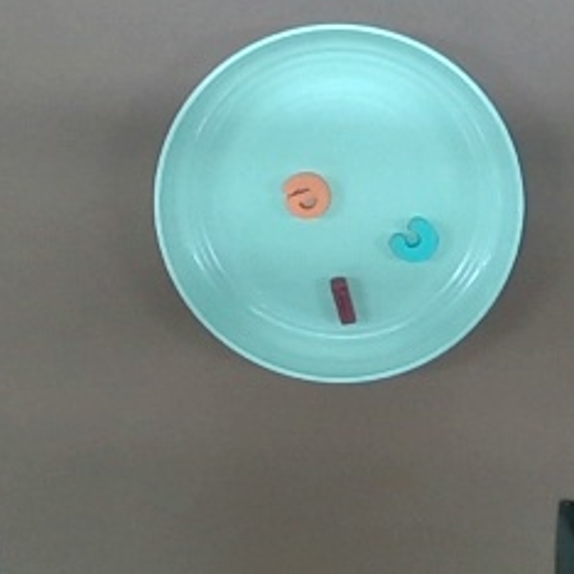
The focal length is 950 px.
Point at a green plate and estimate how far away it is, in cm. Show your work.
Position in the image: (349, 104)
Opposite edges: (155, 203), (523, 203)
Size in the image = 523 - 155 = 368 px
True size: about 19.7 cm
Depth = focal length * true size / size in the image = 950 * 19.7 / 368 = 50.9 cm
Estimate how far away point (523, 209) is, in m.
0.503
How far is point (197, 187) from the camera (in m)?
0.524
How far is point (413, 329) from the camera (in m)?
0.532
